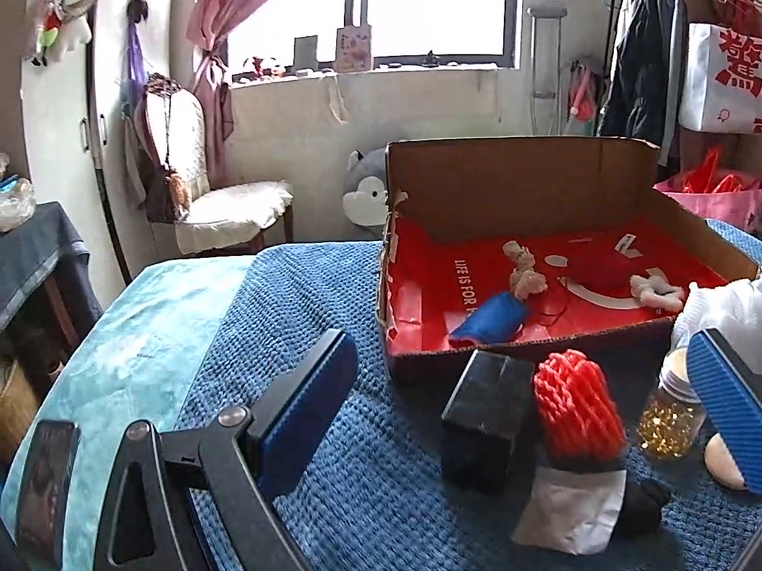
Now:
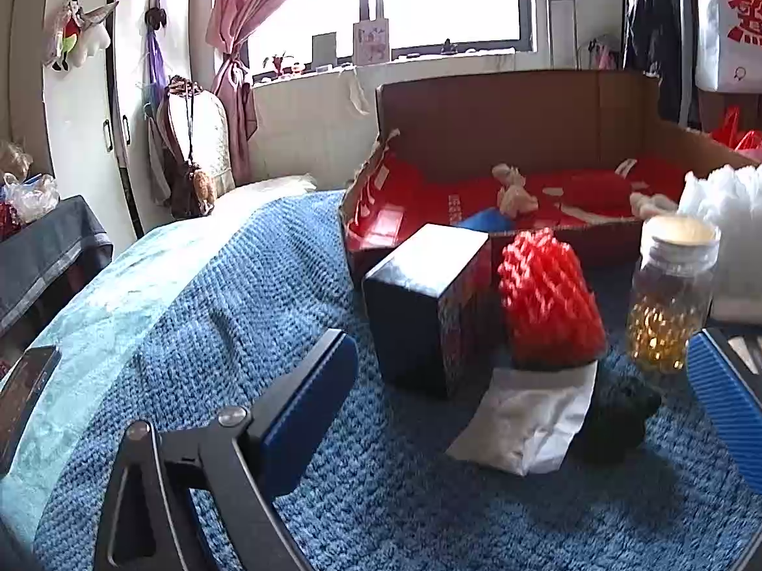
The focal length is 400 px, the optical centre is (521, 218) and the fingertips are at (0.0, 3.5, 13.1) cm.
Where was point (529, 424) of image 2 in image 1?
[576, 516]
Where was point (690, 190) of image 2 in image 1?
[694, 301]
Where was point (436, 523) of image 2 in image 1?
out of view
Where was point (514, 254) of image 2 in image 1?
[553, 375]
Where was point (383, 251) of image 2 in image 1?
[427, 362]
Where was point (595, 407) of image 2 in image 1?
[627, 507]
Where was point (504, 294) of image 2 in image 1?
[543, 406]
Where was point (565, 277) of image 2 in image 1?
[597, 398]
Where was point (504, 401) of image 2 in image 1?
[550, 497]
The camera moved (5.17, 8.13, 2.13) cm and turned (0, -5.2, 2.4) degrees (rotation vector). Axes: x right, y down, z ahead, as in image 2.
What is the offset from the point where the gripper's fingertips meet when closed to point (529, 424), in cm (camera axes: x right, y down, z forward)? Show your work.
Match in image 1: (576, 516)
Lens distortion: too large to triangulate
Estimated depth: about 15.5 cm
Right of the camera: about 0.4 cm
Down from the camera: about 8.8 cm
Offset = (right, down, depth) - fingertips = (0.4, 8.8, 15.5) - (0.0, 3.5, 13.1) = (0.4, 5.3, 2.4) cm
Between the fingers? no
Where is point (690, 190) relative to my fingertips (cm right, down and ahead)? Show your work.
Match in image 1: (694, 301)
Lens distortion: too large to triangulate
Estimated depth: about 26.7 cm
Right of the camera: about 12.0 cm
Down from the camera: about -2.0 cm
Offset = (right, down, depth) - fingertips = (12.0, -2.0, 26.7) - (0.0, 3.5, 13.1) = (12.0, -5.5, 13.6) cm
Between the fingers? no
